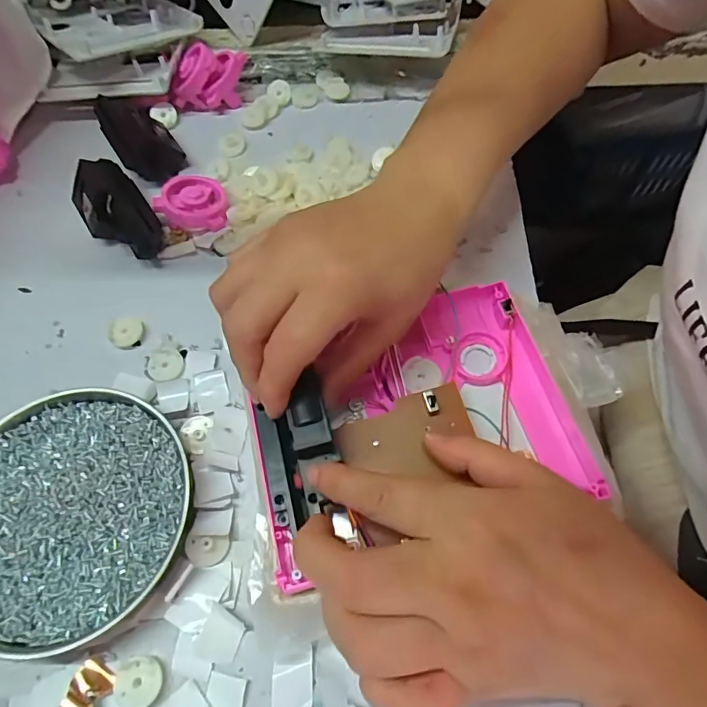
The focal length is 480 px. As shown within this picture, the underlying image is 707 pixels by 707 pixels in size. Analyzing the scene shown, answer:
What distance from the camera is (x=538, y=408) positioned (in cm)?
26.5

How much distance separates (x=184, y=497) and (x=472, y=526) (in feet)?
0.547

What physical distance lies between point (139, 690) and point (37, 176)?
1.310 ft

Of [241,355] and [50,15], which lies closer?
[241,355]

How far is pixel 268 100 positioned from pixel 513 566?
43.0 cm

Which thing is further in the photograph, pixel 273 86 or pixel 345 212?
pixel 273 86

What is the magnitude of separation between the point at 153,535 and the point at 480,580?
180 millimetres

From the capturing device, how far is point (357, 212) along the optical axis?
221 mm

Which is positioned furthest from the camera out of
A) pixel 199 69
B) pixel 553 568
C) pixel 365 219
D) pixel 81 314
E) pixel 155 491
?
pixel 199 69

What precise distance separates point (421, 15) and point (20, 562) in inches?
19.94

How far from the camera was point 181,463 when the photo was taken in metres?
0.274

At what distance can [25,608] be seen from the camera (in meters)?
0.248

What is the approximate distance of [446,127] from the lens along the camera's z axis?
0.258m

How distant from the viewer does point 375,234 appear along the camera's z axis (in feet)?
0.700

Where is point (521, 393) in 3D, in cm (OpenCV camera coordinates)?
(9.4, 2.2, 26.9)

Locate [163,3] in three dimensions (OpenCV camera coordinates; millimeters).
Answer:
(-181, -332, 456)

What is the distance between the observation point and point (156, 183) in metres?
0.404

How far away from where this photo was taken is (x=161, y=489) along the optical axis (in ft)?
0.888

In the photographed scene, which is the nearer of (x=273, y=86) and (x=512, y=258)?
(x=512, y=258)

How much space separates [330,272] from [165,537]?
0.567 feet

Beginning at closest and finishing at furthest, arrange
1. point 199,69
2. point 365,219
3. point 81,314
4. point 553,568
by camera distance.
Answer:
1. point 553,568
2. point 365,219
3. point 81,314
4. point 199,69

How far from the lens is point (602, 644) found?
17.2cm

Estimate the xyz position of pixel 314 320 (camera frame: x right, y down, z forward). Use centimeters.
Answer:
(-1.7, -1.4, 20.9)
